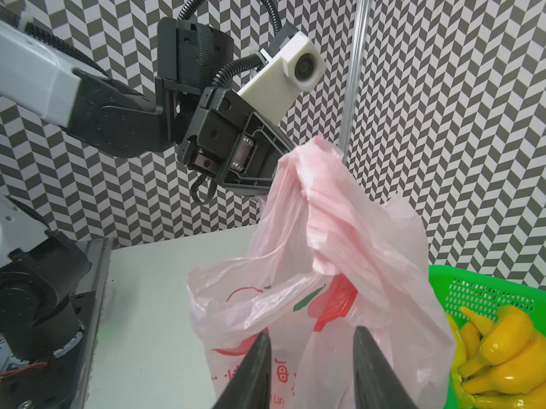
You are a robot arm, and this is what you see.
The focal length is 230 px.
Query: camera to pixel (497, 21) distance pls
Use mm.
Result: about 422mm
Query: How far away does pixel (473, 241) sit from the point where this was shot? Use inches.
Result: about 19.0in
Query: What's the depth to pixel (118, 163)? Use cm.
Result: about 60.3cm
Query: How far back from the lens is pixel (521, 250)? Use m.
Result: about 0.406m
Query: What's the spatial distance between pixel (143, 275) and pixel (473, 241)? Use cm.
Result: about 74.1cm
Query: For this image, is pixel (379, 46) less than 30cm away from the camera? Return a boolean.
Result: false
